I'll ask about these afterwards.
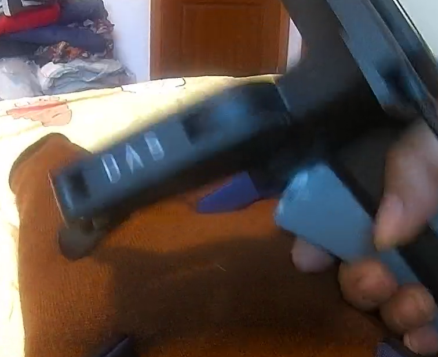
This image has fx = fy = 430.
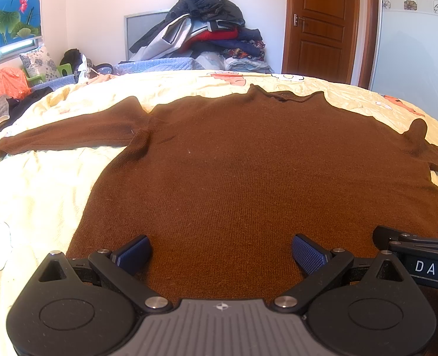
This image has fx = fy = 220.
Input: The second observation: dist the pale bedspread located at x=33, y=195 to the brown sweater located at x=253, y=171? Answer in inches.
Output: The straight-line distance between the pale bedspread located at x=33, y=195 and the brown sweater located at x=253, y=171 is 9.3 inches.
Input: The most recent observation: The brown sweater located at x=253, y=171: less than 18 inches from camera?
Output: yes
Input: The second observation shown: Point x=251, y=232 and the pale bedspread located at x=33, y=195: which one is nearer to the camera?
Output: Comparing point x=251, y=232 with the pale bedspread located at x=33, y=195, the nearer to the camera is point x=251, y=232.
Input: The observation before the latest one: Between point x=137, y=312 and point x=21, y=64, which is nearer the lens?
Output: Of point x=21, y=64 and point x=137, y=312, the one in front from the camera's view is point x=137, y=312.
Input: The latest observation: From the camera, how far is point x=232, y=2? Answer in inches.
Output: The distance from the camera to point x=232, y=2 is 66.5 inches.
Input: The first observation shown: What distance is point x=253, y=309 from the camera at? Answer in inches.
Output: By my estimate, point x=253, y=309 is 6.3 inches from the camera.
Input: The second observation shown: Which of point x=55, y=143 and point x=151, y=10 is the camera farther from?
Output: Of point x=55, y=143 and point x=151, y=10, the one farther from the camera is point x=151, y=10.
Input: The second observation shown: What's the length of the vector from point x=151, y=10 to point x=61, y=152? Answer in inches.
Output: Measured point to point, point x=151, y=10 and point x=61, y=152 are 93.9 inches apart.
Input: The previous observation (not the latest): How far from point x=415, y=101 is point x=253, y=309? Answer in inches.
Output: As the crow flies, point x=253, y=309 to point x=415, y=101 is 3.8 inches.
